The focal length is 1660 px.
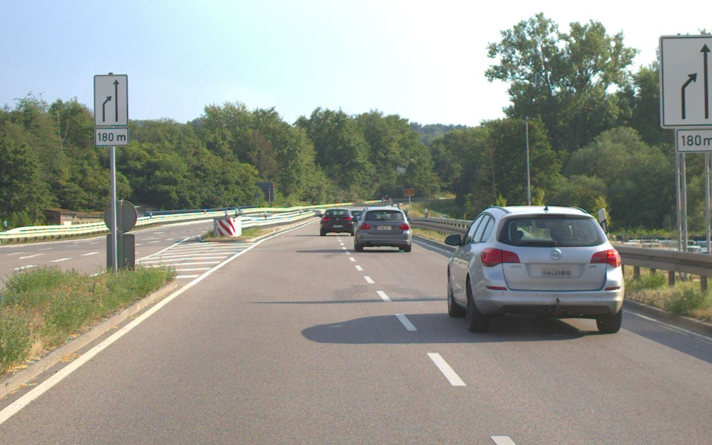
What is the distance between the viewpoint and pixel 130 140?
28828 mm

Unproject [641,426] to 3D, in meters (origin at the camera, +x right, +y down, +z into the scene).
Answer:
(1.95, 1.39, 11.37)

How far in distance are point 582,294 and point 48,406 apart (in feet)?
24.1

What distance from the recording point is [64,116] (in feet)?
94.3

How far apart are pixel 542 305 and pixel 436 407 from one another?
5.60 metres

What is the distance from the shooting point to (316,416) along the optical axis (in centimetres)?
1194

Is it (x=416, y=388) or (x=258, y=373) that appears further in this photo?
(x=258, y=373)

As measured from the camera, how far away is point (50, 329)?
1717cm

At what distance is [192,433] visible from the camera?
36.1 ft

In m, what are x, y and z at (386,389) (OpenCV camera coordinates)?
(0.25, 1.36, 13.61)

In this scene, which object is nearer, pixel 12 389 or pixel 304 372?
pixel 12 389

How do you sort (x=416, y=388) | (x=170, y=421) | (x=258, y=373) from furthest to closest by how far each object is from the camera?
1. (x=258, y=373)
2. (x=416, y=388)
3. (x=170, y=421)

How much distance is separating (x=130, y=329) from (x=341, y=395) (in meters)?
7.03

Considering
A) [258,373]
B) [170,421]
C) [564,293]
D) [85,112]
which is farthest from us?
[85,112]

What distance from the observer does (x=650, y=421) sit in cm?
1168

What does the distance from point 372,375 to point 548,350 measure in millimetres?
3105

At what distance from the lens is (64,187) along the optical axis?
93.7 ft

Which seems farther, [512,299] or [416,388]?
[512,299]

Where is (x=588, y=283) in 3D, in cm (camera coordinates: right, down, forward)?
(251, 65, 1791)

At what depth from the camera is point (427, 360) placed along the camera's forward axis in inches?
628

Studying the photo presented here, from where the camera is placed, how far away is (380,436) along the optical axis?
10981 millimetres

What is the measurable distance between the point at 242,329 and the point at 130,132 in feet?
31.8

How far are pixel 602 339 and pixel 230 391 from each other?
660 centimetres
